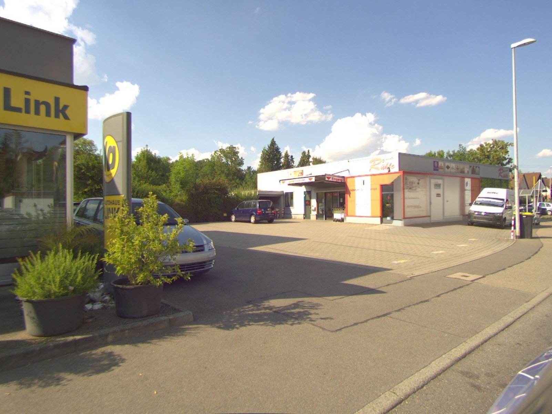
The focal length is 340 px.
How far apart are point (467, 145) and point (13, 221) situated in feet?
233

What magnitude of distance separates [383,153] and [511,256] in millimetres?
15275

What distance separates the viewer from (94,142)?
28631mm

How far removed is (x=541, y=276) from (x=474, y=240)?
22.1ft

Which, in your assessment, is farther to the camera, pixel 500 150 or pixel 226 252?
pixel 500 150

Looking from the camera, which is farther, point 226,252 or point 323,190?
point 323,190

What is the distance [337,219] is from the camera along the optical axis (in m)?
25.2

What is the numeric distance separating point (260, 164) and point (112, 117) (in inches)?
2007

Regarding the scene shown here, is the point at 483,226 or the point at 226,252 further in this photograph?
the point at 483,226

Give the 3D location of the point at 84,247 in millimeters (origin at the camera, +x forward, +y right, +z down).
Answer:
(5540, -3203, 648)

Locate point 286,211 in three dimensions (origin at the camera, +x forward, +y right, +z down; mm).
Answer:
(33024, 995, 391)

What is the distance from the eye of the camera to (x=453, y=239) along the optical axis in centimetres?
1375

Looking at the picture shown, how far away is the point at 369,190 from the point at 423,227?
4.98 meters

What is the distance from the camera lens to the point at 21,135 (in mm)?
6616

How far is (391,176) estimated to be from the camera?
2182cm

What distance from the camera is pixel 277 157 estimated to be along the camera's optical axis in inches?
2216

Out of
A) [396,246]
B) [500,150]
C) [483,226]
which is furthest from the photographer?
[500,150]

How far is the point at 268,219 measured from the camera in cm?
2471

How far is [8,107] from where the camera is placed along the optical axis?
5284mm

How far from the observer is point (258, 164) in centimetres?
5537

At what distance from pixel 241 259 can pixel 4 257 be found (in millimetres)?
5037

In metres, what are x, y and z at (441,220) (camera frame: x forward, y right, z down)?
(23.59, 11.00, 0.87)

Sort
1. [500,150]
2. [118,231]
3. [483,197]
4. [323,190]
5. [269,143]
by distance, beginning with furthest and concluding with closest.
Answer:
[500,150]
[269,143]
[323,190]
[483,197]
[118,231]
